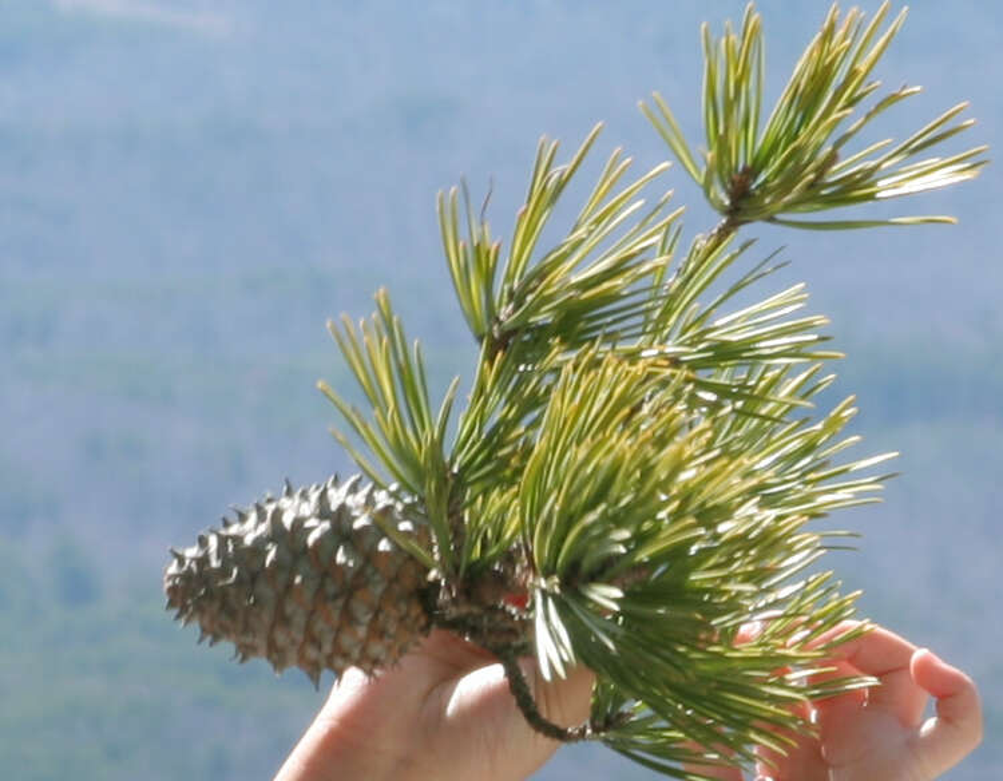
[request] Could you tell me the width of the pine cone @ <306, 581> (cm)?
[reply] 5.9 cm
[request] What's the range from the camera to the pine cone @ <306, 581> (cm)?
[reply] 67.8 cm
